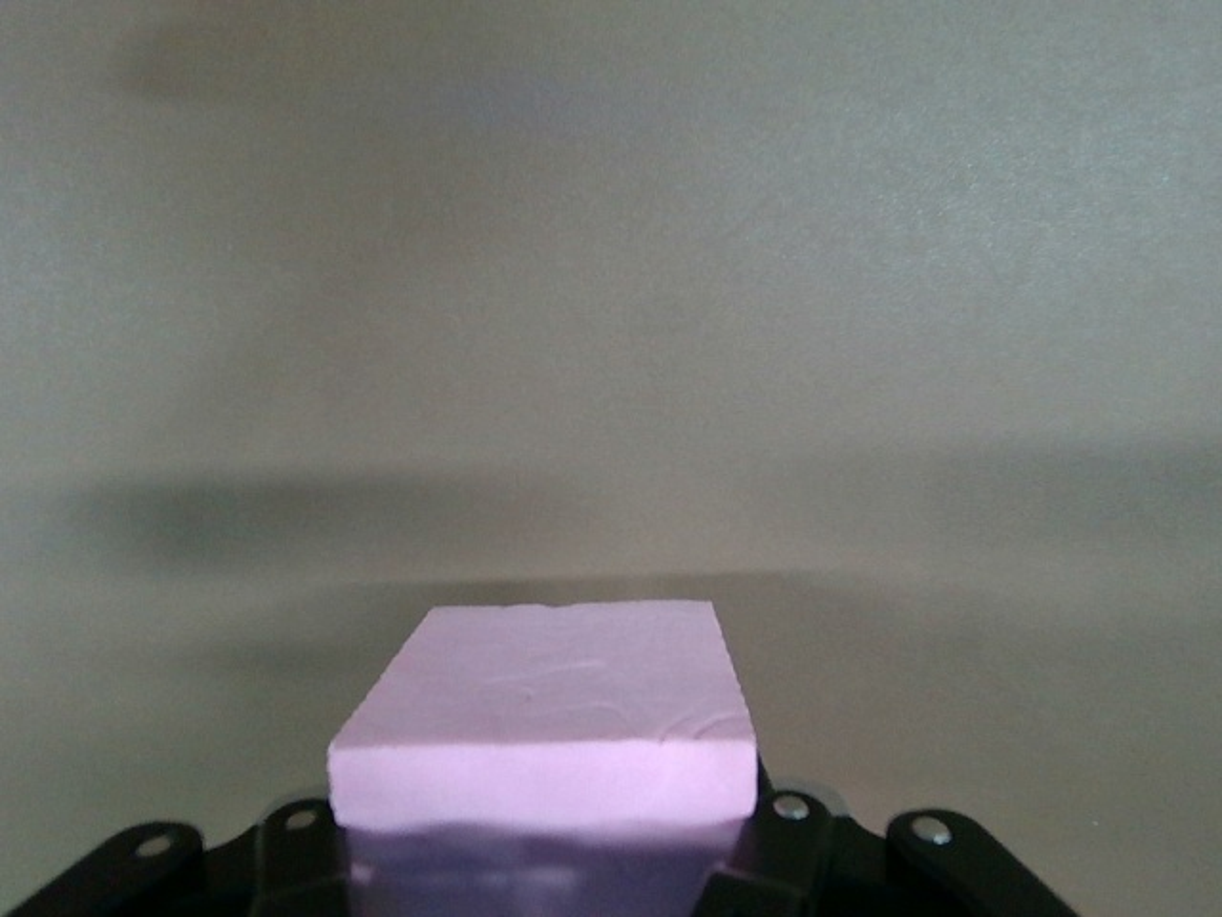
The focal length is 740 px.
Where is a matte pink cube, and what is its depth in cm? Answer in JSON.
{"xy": [524, 717], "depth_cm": 11.2}
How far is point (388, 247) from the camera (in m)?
0.226
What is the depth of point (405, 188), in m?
0.223
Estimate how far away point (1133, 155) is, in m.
0.213
